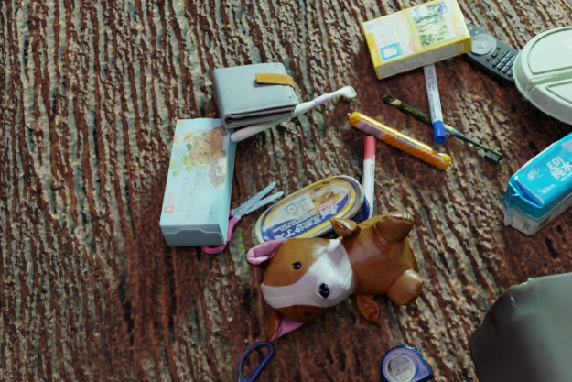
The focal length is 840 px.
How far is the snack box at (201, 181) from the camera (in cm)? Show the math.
Opposite edges: (207, 117), (190, 246)
Actual span across the line of sight: about 16.7 cm
Span in pixels = sqrt((207 - 190)^2 + (246 - 117)^2) = 130 px
Depth = focal length * actual span / span in pixels = 840 * 16.7 / 130 = 107.9 cm
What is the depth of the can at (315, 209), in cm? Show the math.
Opposite edges: (255, 238), (362, 188)
Actual span across the line of sight: about 14.7 cm
Span in pixels = sqrt((362 - 255)^2 + (238 - 188)^2) = 118 px
Depth = focal length * actual span / span in pixels = 840 * 14.7 / 118 = 104.6 cm
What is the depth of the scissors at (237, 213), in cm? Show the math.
Opposite edges: (202, 251), (275, 184)
Actual span across the line of sight: about 13.0 cm
Span in pixels = sqrt((275 - 202)^2 + (251 - 184)^2) = 99 px
Depth = focal length * actual span / span in pixels = 840 * 13.0 / 99 = 110.3 cm
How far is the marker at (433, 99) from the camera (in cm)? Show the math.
Opposite edges: (429, 64), (441, 143)
Actual span across the line of sight: about 10.9 cm
Span in pixels = sqrt((441 - 429)^2 + (143 - 64)^2) = 80 px
Depth = focal length * actual span / span in pixels = 840 * 10.9 / 80 = 114.5 cm
